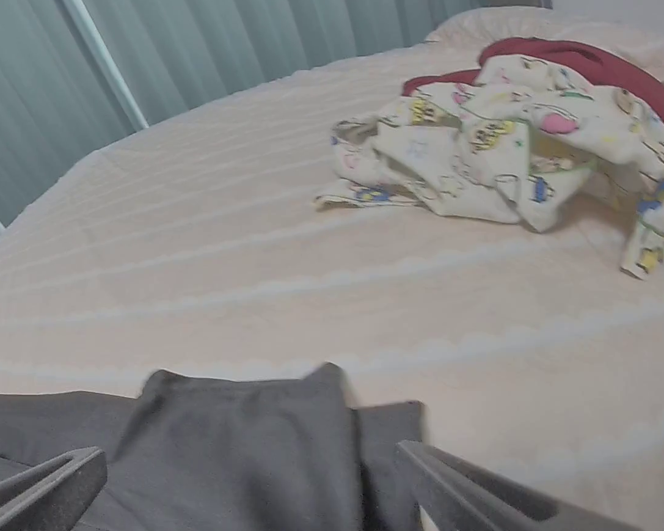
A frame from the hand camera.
Out of the spot at pixel (x=454, y=126) and the spot at pixel (x=289, y=47), the one further from the camera is the spot at pixel (x=289, y=47).
From the viewpoint, the spot at pixel (x=3, y=183) is farther than the spot at pixel (x=175, y=316) by approximately 108.7 cm.
The spot at pixel (x=113, y=190) has a depth from the camera of 59.0 cm.
From the viewpoint of this photo, the spot at pixel (x=67, y=43) is 99.2 cm away.
As far as I can tell, the spot at pixel (x=224, y=383) is 19.7 cm from the camera.
